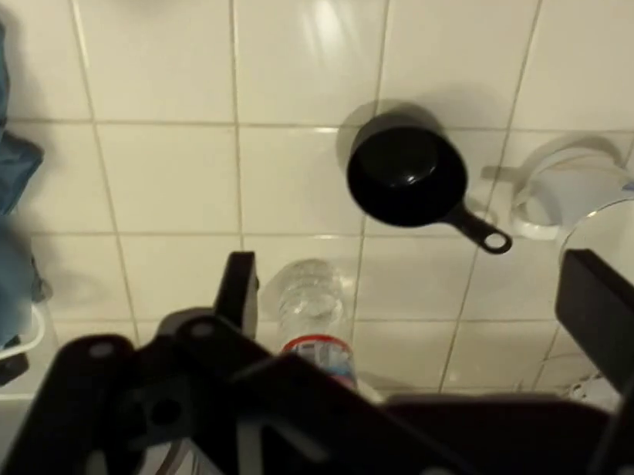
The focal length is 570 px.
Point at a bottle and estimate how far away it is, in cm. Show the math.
Location: (313, 327)
Opposite edges: (279, 330), (348, 322)
Size in pixels = sqrt((348 - 279)^2 + (330 - 322)^2) = 69 px
True size ≈ 7.3 cm
Depth = focal length * true size / size in pixels = 570 * 7.3 / 69 = 60.3 cm
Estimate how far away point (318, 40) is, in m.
0.415
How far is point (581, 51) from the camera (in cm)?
42.6
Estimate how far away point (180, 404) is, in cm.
11.4
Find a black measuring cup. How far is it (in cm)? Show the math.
Location: (406, 167)
Opposite edges: (383, 222), (465, 167)
Size in pixels = sqrt((465 - 383)^2 + (222 - 167)^2) = 99 px
True size ≈ 7.7 cm
Depth = focal length * true size / size in pixels = 570 * 7.7 / 99 = 44.3 cm
